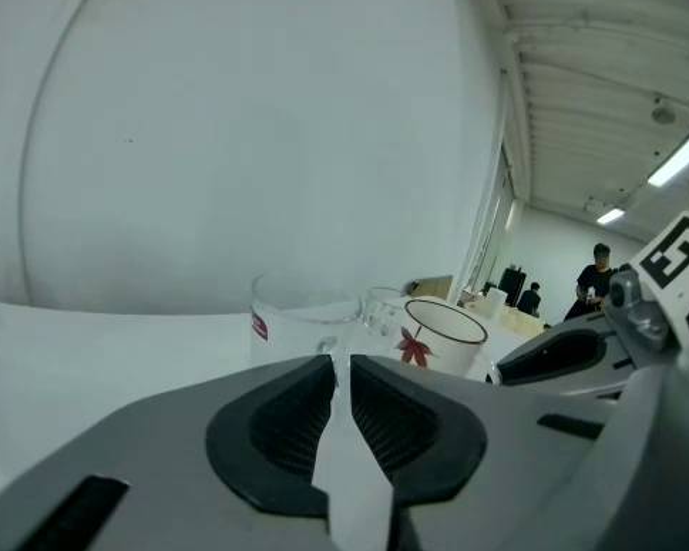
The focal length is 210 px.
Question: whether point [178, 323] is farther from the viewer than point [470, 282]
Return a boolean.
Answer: false

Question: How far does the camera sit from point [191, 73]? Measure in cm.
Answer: 19.1 cm

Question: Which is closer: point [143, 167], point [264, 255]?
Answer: point [143, 167]

